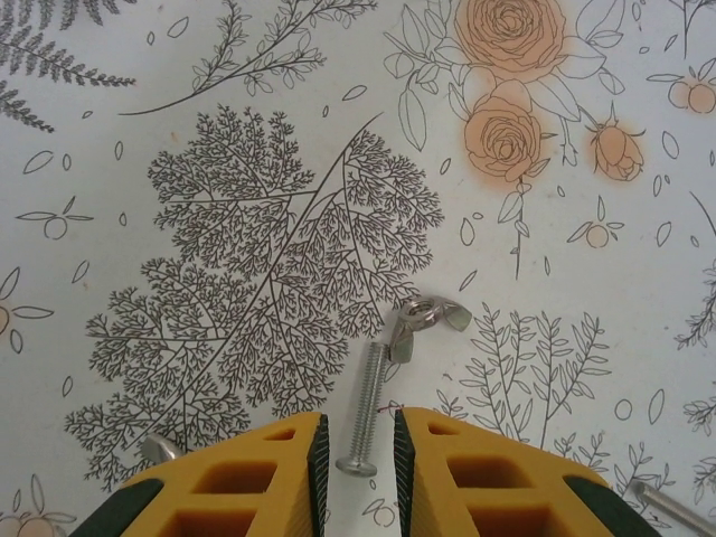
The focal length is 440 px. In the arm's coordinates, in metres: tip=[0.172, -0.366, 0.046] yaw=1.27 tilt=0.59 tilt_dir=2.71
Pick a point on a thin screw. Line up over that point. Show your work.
Thin screw: pixel (354, 464)
Spot straight below the gripper: (351, 404)
Error right in the picture ≈ 0.000 m
Error up in the picture ≈ -0.018 m
Picture right, in the arm's axes = (cos(yaw), sin(yaw)) = (cos(1.27), sin(1.27)) = (0.296, 0.955)
Picture up, in the arm's axes = (-sin(yaw), cos(yaw)) = (-0.955, 0.296)
Move = error right × picture right + error up × picture up = 0.000 × (0.296, 0.955) + (-0.018) × (-0.955, 0.296) = (0.017, -0.005) m
Goal = tip + move = (0.172, -0.366) + (0.017, -0.005) = (0.189, -0.371) m
Length of the move = √(0.017² + (-0.005)²) = 0.018 m
Lined up already (within 0.02 m)? 0.018 < 0.02, so yes
